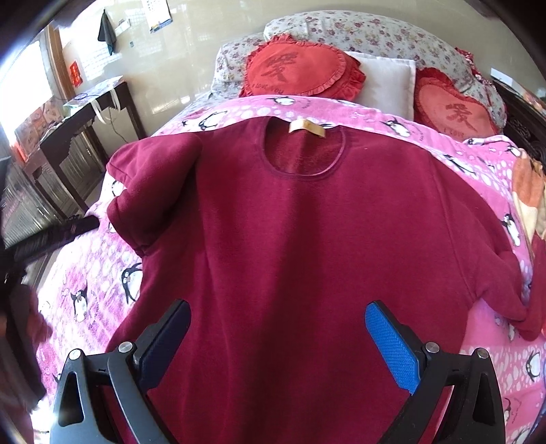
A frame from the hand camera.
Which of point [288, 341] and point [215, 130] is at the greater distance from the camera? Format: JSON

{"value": "point [215, 130]"}

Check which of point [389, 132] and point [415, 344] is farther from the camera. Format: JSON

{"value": "point [389, 132]"}

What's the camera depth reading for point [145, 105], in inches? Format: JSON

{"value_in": 44.3}

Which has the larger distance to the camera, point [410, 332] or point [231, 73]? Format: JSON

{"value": "point [231, 73]"}

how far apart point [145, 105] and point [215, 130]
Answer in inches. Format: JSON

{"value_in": 60.8}

